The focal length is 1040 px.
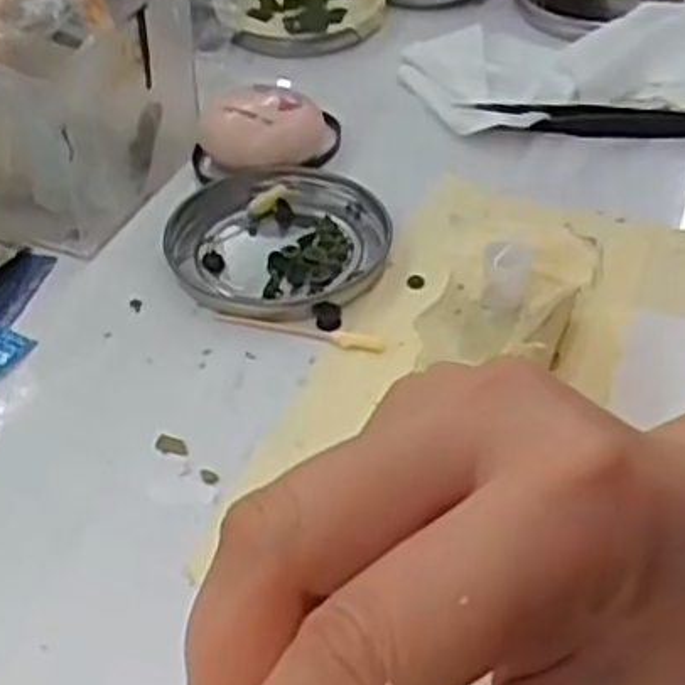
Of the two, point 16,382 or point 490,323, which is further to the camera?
point 16,382

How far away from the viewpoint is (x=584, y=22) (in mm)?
487

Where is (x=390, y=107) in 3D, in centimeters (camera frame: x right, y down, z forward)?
(2.1, -10.2, 45.9)

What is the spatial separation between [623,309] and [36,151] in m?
0.20

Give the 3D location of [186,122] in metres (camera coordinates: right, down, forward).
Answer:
(-0.063, -0.089, 0.426)

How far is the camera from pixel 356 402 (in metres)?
0.33

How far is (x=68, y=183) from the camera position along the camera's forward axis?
0.36 meters

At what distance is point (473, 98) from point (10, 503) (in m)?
0.26

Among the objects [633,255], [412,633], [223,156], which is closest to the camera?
[412,633]

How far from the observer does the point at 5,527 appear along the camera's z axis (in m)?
0.29

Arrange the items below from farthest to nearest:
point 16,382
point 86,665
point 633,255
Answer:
point 633,255 → point 16,382 → point 86,665

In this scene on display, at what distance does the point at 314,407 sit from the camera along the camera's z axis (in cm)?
32.1

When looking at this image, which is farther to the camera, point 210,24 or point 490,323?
point 210,24

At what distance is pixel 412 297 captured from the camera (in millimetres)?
360

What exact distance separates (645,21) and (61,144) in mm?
264

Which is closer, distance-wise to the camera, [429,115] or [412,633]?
[412,633]

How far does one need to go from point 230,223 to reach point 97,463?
0.12 m

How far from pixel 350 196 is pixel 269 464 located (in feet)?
0.43

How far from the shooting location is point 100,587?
27.7 centimetres

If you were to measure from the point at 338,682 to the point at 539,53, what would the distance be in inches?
15.68

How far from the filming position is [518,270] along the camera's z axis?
0.29m

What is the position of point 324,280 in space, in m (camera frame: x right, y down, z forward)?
(-0.006, -0.021, 0.361)

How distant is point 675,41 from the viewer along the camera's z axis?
0.45 meters
